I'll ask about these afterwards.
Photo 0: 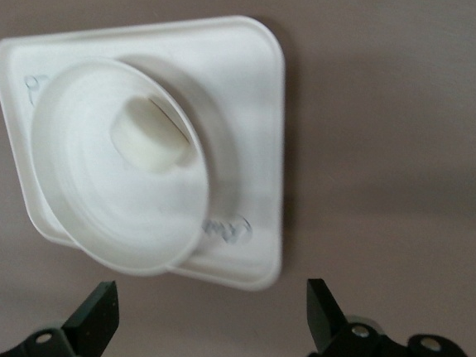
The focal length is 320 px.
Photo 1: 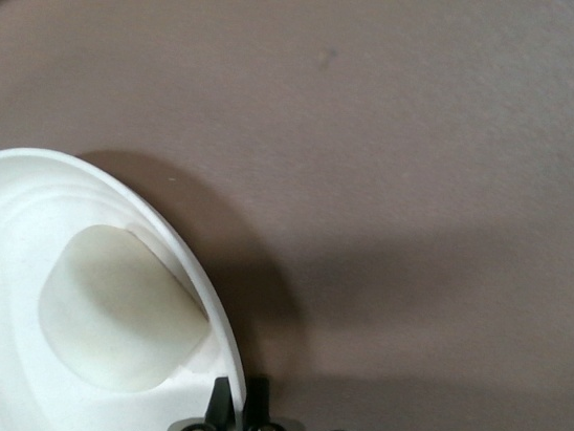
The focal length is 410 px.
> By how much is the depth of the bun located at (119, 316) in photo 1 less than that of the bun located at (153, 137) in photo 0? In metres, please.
0.115
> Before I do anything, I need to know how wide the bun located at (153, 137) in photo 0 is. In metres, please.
0.068
